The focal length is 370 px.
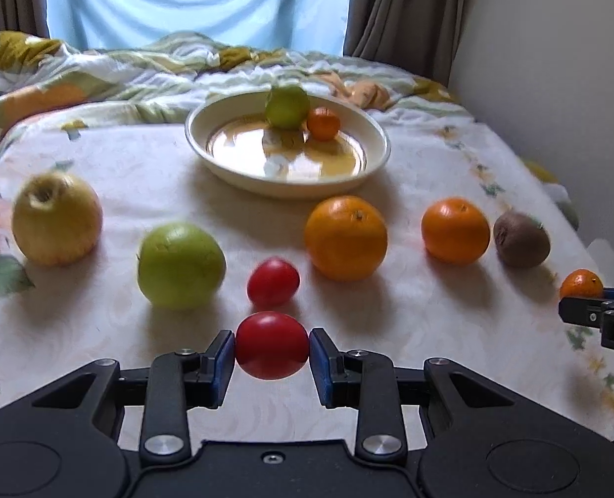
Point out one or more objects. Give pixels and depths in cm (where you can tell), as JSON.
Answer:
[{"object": "dish", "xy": [372, 167]}, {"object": "cherry tomato", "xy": [271, 345], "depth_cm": 12.9}]

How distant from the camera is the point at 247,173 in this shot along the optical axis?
271 millimetres

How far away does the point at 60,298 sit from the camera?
20.6 centimetres

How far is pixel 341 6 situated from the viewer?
1.323m

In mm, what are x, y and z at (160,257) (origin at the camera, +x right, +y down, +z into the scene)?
(-79, 4, 189)

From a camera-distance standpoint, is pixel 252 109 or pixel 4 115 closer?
pixel 252 109

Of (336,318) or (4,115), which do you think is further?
(4,115)

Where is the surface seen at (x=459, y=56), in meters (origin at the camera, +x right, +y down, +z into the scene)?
(0.609, -0.745, 1.210)

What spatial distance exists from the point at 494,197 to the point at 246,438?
0.346 meters

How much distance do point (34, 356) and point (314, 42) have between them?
159.3 centimetres

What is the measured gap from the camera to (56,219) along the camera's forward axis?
0.197 metres

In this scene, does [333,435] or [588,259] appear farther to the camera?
[588,259]

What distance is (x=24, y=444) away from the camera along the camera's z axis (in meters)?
0.047

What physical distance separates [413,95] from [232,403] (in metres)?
1.091

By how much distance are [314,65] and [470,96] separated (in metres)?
0.601

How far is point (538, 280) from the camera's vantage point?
0.286 meters

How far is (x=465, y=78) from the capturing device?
1.197 meters

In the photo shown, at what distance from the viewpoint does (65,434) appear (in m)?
0.054
